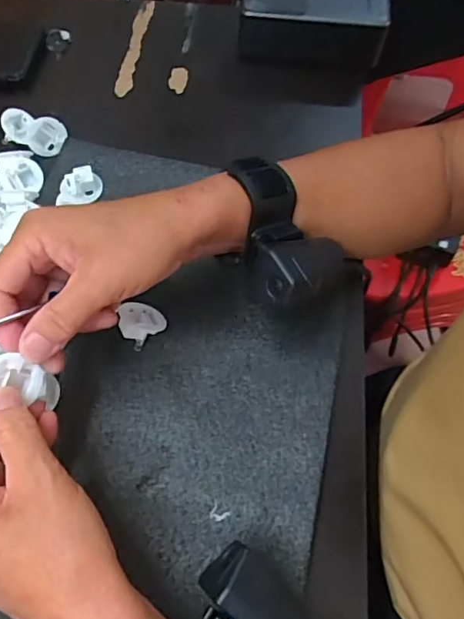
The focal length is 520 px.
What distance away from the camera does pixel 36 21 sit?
1.594 feet

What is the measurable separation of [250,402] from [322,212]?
131 mm

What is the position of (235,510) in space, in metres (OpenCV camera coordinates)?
(0.001, 0.119, 0.317)

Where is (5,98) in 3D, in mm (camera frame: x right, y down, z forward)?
(-216, -201, 467)

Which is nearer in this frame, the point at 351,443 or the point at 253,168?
the point at 253,168

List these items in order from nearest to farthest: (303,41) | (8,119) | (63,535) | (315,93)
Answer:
(63,535) < (8,119) < (303,41) < (315,93)

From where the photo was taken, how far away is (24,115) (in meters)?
0.43

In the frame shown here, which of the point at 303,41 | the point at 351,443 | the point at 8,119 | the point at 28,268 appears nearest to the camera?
the point at 28,268

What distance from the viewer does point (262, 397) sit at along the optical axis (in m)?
0.34

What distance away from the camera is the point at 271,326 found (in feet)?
1.20

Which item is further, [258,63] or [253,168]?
[258,63]

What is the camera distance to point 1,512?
0.23 meters

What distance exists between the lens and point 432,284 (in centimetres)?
72.6

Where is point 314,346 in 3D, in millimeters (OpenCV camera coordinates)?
(55, 24, 357)

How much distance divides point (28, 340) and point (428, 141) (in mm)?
295

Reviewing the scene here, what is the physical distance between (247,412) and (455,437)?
0.467ft

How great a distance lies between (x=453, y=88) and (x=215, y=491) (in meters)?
1.47

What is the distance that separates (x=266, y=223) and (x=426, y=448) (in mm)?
200

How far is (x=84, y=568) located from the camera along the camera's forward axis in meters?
0.22

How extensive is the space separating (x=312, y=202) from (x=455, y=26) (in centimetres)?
77.4

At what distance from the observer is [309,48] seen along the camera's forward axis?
474 millimetres

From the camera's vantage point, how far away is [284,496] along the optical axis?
320 millimetres

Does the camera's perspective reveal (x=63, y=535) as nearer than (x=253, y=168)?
Yes
